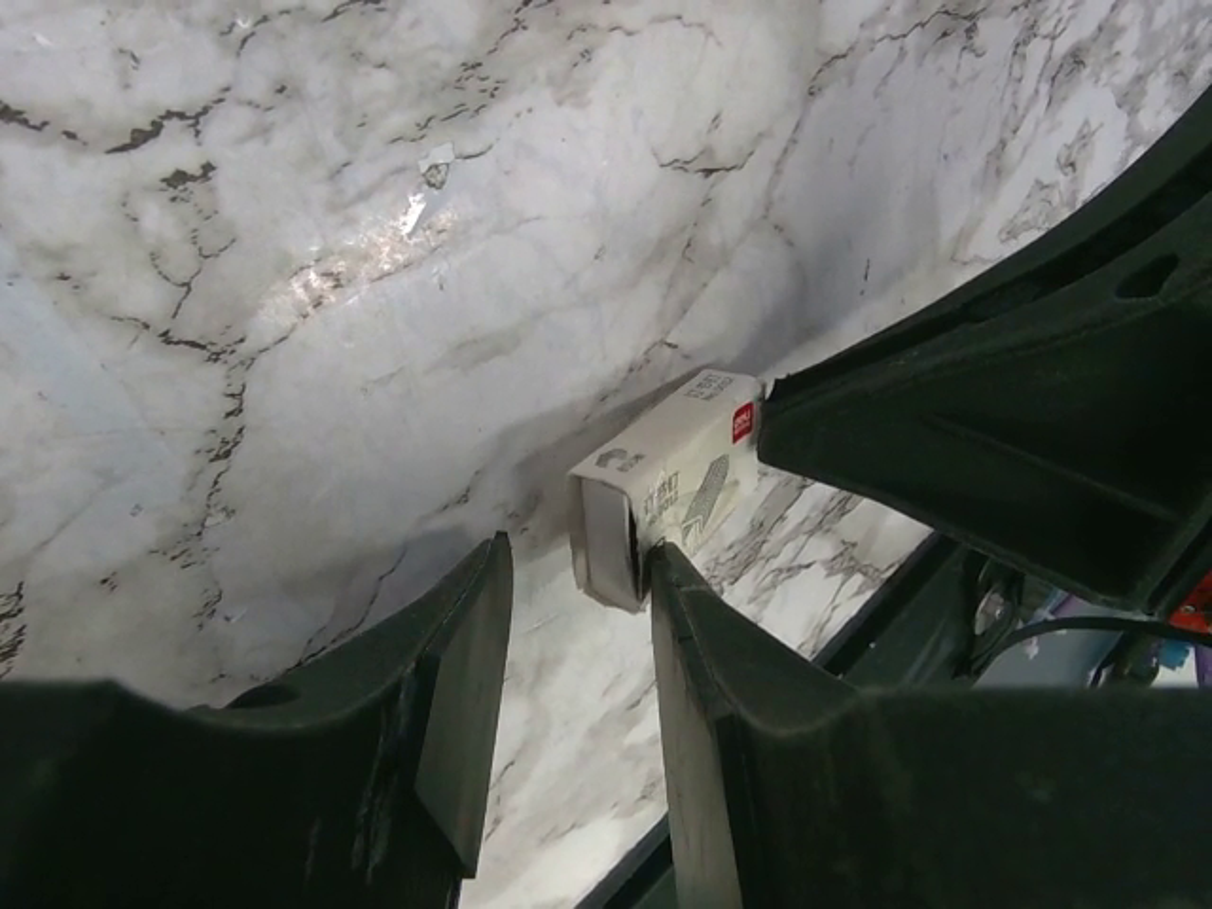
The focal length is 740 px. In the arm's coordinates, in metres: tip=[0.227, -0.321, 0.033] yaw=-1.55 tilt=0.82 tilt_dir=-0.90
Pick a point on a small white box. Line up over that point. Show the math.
Small white box: pixel (667, 481)
Where the gripper would land: (562, 546)
Gap right in the picture ≈ 0.019 m
Gap up in the picture ≈ 0.013 m
Picture right, in the arm's axes = (cos(yaw), sin(yaw)) = (cos(-1.55), sin(-1.55)) = (0.021, -1.000)
Picture up, in the arm's axes = (-sin(yaw), cos(yaw)) = (1.000, 0.021)
Move = gap right × picture right + gap up × picture up = 0.019 × (0.021, -1.000) + 0.013 × (1.000, 0.021) = (0.013, -0.019) m
New position = tip + move = (0.227, -0.321) + (0.013, -0.019) = (0.240, -0.340) m
Distance to move = √(0.013² + (-0.019)²) = 0.023 m
Lined up to begin with (within 0.02 m)? 0.023 ≥ 0.02, so no
